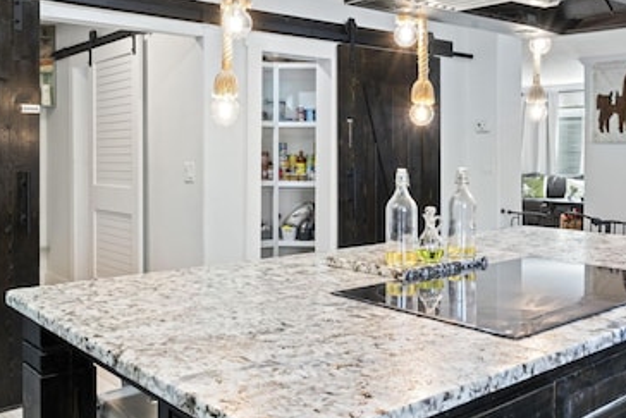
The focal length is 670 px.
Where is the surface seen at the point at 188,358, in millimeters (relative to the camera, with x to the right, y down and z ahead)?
(-229, 272, 1256)

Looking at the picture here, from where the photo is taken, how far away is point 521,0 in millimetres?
2066

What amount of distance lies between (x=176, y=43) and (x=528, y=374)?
3.73 meters

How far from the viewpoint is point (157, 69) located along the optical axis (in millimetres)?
4699

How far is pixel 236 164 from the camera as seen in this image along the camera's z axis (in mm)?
4306

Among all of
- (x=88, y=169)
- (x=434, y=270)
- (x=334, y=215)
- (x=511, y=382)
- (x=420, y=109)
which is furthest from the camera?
(x=88, y=169)

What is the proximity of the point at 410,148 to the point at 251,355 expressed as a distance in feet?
13.3

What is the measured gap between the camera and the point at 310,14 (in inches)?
181

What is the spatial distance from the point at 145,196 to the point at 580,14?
3435 millimetres

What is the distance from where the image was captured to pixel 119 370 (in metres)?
1.27

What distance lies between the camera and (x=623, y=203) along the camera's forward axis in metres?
7.66

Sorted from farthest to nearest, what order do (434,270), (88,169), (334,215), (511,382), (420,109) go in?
(88,169), (334,215), (420,109), (434,270), (511,382)

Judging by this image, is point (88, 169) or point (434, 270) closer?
point (434, 270)

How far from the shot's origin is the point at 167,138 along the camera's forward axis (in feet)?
15.2

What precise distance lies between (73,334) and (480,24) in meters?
1.82

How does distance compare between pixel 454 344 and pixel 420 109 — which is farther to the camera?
pixel 420 109

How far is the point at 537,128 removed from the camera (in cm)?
1110

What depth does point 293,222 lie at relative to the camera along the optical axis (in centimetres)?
500

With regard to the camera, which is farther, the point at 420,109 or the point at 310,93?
the point at 310,93

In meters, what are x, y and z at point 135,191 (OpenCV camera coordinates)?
(-1.32, -0.13, 4.96)

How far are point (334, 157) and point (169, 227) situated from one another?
125 centimetres

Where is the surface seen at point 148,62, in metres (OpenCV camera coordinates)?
(-1.19, -1.06, 4.80)

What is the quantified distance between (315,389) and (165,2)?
10.7 ft
